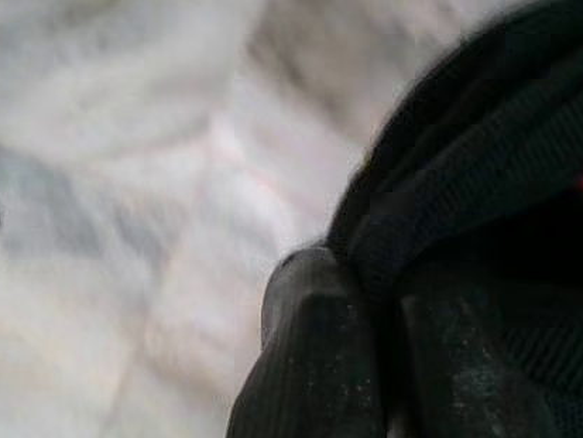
* **point (x=31, y=182) distance from viewpoint:** 727 mm.
* **direct distance point (x=315, y=64)–point (x=371, y=338):** 819 mm.
* **camera depth of point (x=542, y=383):** 75 mm.
* **point (x=315, y=64) camera distance:** 848 mm.
